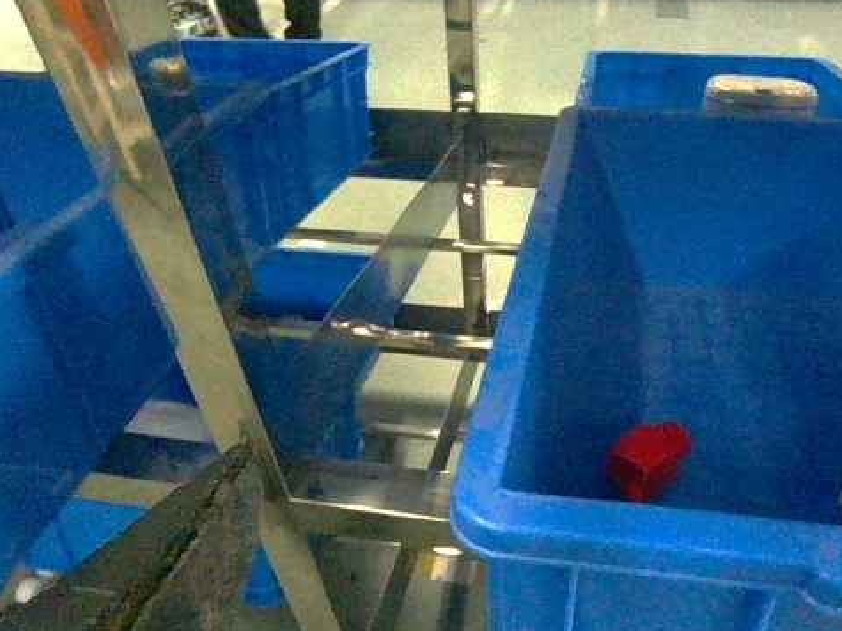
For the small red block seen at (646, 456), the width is 0.059m.
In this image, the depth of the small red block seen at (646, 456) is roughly 0.453m.
